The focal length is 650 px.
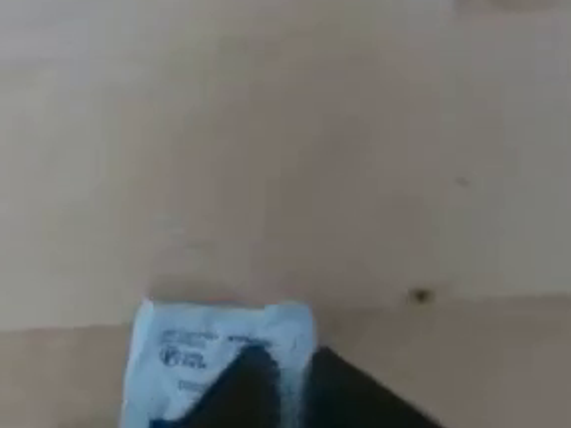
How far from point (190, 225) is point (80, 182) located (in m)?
0.021

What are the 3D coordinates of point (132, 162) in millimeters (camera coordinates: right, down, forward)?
(-27, -9, 110)

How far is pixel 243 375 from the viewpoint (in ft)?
0.297

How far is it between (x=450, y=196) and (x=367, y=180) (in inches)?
0.56

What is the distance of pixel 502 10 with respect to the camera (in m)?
0.105

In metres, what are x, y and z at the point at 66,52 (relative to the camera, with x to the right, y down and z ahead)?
(-0.037, -0.027, 0.106)

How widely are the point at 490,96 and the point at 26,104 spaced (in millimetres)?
77

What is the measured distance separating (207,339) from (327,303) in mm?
22

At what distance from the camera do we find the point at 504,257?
0.114 meters

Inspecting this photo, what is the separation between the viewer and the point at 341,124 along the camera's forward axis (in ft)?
0.358

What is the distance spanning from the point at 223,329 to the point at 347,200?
31 mm

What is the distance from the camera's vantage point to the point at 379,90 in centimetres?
10.8

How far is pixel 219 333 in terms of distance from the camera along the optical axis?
11.2cm

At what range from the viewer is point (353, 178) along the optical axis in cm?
11.1

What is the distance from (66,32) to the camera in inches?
4.14

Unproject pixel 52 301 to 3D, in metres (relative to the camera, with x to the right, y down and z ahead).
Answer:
(-0.043, 0.016, 0.115)

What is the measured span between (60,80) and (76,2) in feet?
0.042

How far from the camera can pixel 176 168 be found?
0.362 feet
